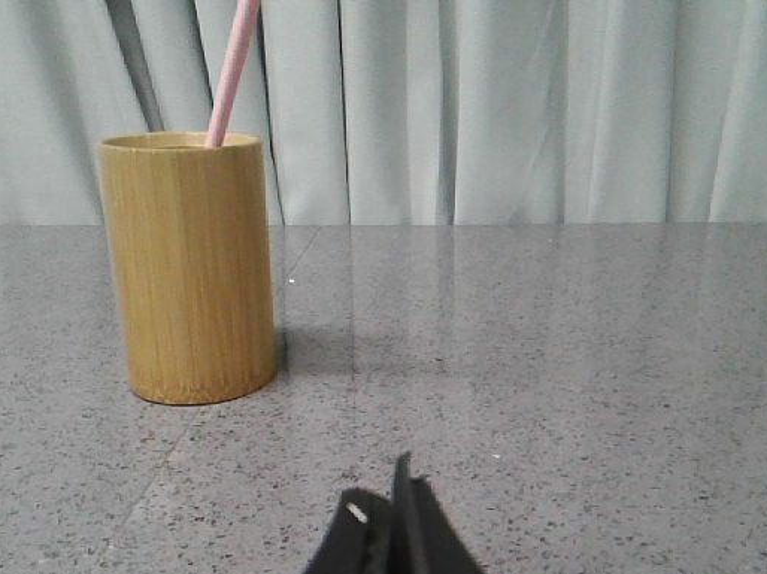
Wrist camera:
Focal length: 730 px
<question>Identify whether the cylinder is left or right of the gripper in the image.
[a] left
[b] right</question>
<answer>[a]</answer>
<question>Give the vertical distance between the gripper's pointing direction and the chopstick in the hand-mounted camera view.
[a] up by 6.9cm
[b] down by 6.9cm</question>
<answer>[a]</answer>
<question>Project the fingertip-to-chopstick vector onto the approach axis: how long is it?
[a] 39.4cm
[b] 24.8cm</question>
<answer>[b]</answer>
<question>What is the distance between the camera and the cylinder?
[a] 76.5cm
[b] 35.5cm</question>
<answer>[b]</answer>
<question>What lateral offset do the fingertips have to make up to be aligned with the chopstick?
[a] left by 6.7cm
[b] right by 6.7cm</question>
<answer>[a]</answer>
